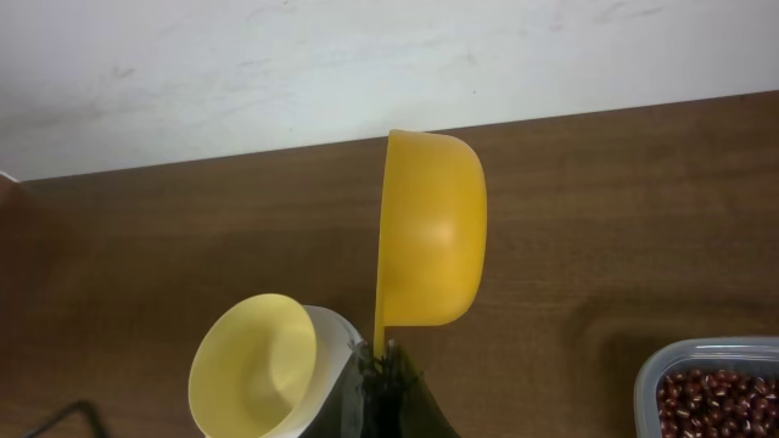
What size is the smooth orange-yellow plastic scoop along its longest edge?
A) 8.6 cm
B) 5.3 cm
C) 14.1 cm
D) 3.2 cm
B
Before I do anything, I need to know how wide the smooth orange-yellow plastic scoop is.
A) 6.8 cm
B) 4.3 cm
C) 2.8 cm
C
